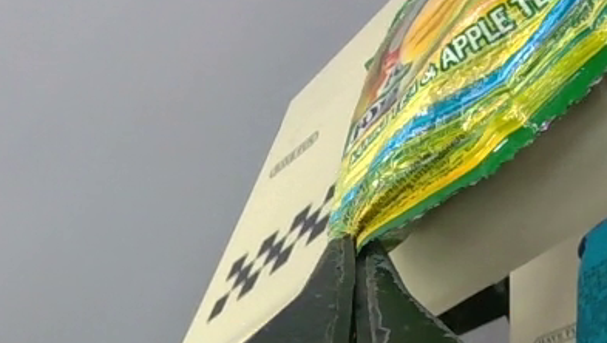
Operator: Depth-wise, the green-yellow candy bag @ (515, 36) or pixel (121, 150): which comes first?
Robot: green-yellow candy bag @ (515, 36)
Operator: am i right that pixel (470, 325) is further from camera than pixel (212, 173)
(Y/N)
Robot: N
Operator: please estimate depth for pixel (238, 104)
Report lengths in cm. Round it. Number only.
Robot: 53
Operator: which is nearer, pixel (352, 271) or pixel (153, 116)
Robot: pixel (352, 271)
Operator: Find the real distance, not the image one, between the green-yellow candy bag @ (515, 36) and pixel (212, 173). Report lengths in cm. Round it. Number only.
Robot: 43
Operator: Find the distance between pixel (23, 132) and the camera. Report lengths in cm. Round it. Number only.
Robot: 51
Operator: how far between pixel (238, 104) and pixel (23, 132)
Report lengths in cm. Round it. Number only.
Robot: 16
